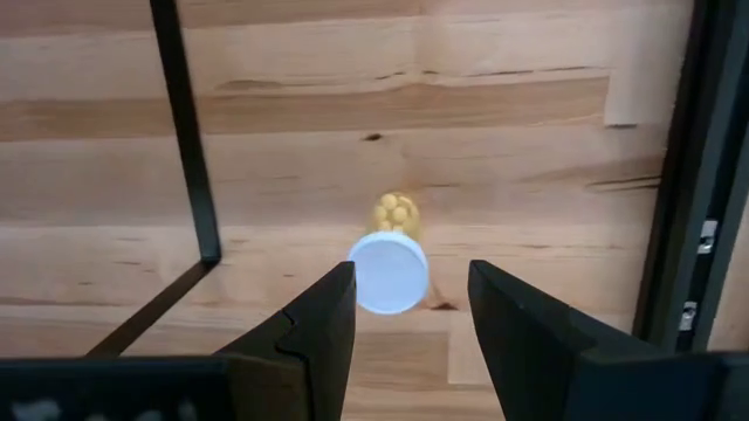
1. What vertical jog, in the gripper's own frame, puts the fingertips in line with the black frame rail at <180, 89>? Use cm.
up 4.7 cm
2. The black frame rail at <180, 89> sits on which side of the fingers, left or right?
left
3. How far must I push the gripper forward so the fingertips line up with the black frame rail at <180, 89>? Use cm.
8.2 cm
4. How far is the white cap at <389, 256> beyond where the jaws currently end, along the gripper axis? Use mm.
9 mm
